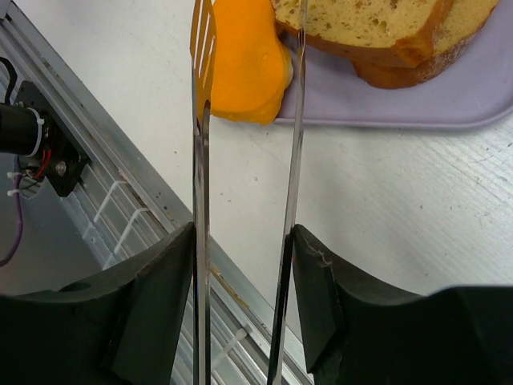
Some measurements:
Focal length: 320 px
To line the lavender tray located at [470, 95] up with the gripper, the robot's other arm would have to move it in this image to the left.
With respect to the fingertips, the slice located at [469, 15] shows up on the right side of the frame.
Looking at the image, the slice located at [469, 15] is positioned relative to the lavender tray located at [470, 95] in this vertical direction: up.
